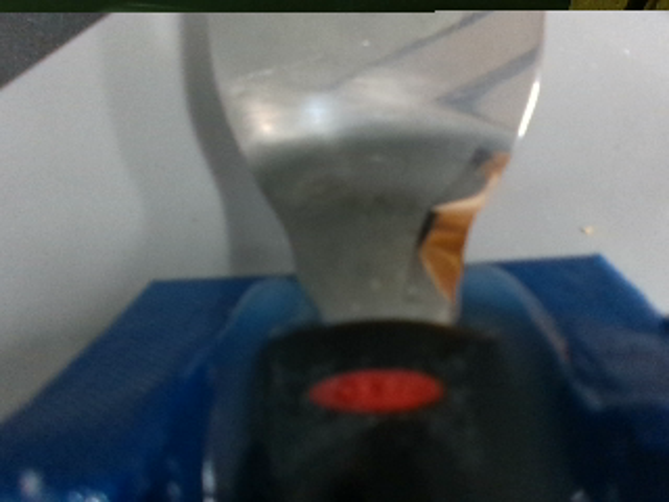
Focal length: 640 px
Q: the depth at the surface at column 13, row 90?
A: 13.5 inches
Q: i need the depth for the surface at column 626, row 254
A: 13.0 inches
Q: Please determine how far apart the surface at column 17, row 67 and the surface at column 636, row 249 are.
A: 12.9 inches
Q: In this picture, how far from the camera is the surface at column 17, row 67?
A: 12.8 inches
